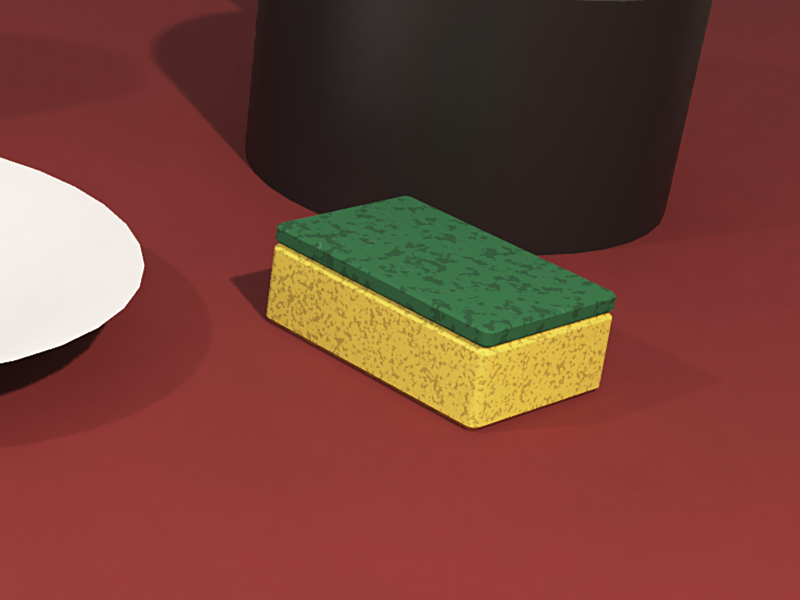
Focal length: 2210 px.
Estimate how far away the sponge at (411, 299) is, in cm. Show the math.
Real size: about 11.0 cm
Endpoints: (276, 236), (597, 387)
Size in the image = sqrt((597 - 276)^2 + (387 - 236)^2) = 355 px
Depth = focal length * real size / size in the image = 2210 * 11.0 / 355 = 68.5 cm
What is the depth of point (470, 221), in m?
0.780
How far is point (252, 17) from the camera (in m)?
1.025
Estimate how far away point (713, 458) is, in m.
0.655
